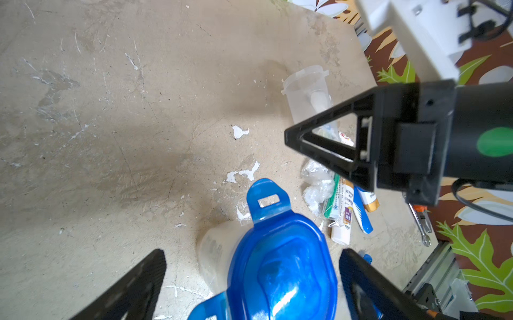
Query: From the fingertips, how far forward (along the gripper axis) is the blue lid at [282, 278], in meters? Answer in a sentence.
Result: The forward distance from the fingertips along the approach axis to the blue lid at [282, 278] is 0.005 meters.
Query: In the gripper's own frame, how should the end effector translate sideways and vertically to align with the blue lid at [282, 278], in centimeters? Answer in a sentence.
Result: The alignment correction needed for the blue lid at [282, 278] in the tool frame is 1.6 centimeters to the right and 2.4 centimeters down.
